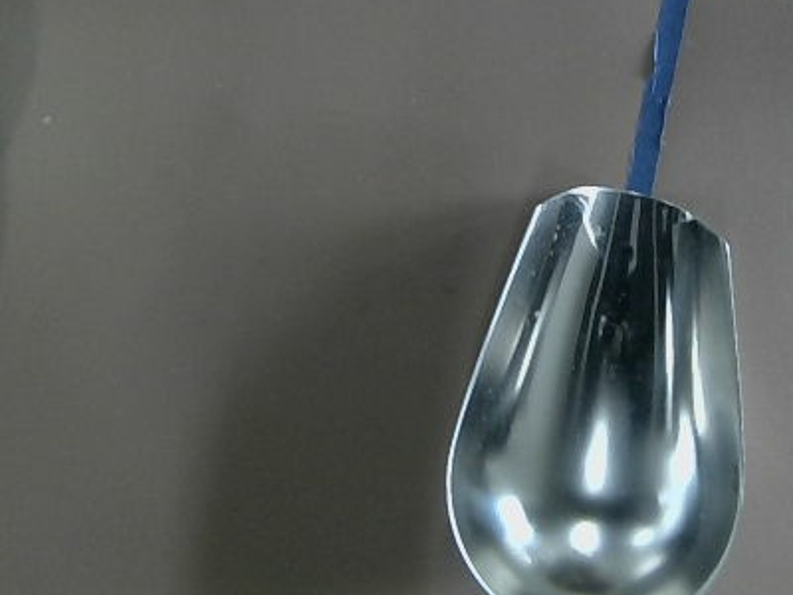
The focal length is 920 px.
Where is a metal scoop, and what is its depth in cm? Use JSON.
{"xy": [595, 461], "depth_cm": 31.6}
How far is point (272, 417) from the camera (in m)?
0.344
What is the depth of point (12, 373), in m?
0.346
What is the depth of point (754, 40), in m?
0.345
